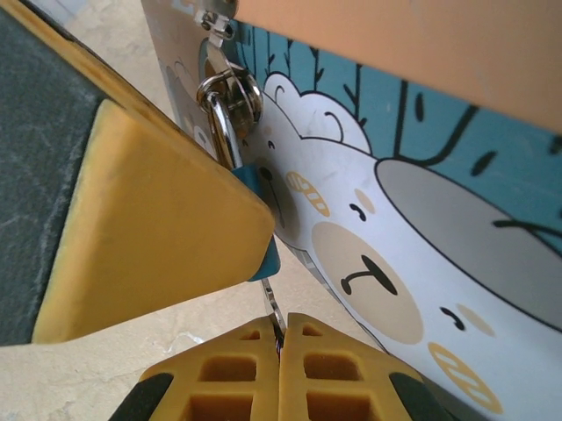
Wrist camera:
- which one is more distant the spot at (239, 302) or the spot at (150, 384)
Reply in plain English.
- The spot at (239, 302) is deeper.
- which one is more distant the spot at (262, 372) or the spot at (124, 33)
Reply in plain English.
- The spot at (124, 33) is deeper.
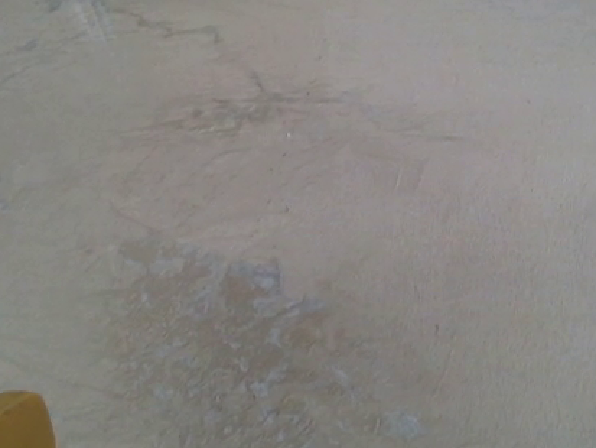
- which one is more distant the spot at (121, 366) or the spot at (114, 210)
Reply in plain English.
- The spot at (114, 210) is deeper.
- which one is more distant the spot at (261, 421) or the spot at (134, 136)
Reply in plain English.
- The spot at (134, 136) is deeper.
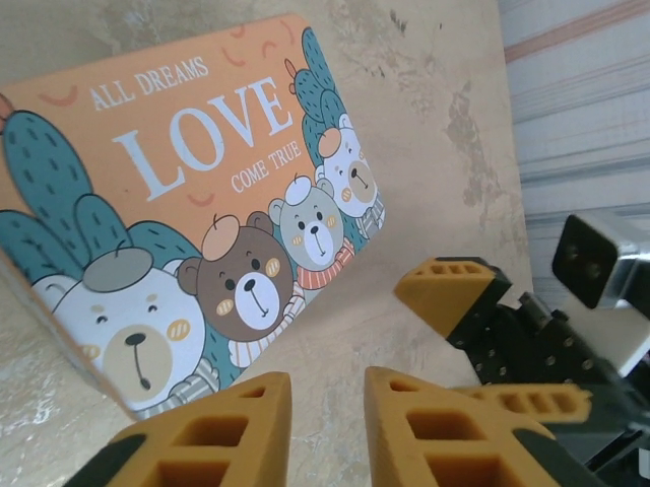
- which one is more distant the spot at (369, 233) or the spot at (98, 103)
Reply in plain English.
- The spot at (369, 233) is deeper.
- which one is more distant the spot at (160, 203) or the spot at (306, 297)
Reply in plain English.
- The spot at (306, 297) is deeper.
